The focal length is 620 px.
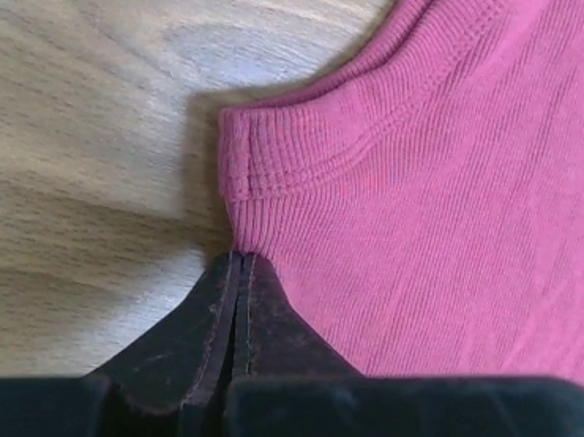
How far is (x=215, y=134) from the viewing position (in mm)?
156

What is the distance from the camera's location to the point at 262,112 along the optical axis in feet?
0.49

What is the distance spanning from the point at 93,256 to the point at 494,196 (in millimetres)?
131

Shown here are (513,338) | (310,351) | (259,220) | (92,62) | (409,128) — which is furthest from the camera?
(513,338)

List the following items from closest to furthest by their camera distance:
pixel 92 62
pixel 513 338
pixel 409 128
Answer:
1. pixel 92 62
2. pixel 409 128
3. pixel 513 338

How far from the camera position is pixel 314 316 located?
0.19m

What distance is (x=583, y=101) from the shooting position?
0.21 metres

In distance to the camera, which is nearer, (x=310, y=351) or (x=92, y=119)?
(x=310, y=351)

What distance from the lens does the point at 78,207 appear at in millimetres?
147

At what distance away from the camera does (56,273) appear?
14.9 centimetres

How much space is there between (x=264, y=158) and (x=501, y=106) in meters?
0.09

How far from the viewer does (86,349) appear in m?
0.16

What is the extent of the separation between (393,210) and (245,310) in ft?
0.31

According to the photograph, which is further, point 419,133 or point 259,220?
point 419,133

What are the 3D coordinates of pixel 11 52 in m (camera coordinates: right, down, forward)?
(-0.061, -0.036, 0.131)

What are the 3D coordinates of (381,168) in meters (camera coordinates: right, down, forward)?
(0.026, -0.015, 0.182)

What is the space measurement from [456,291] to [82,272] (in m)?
0.12

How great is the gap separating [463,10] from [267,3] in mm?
59

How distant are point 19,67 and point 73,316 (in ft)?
0.20

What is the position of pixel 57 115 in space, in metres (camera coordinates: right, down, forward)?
(-0.054, -0.024, 0.139)

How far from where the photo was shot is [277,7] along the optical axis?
15.4cm

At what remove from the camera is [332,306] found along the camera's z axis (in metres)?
0.19

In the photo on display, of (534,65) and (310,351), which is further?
(534,65)
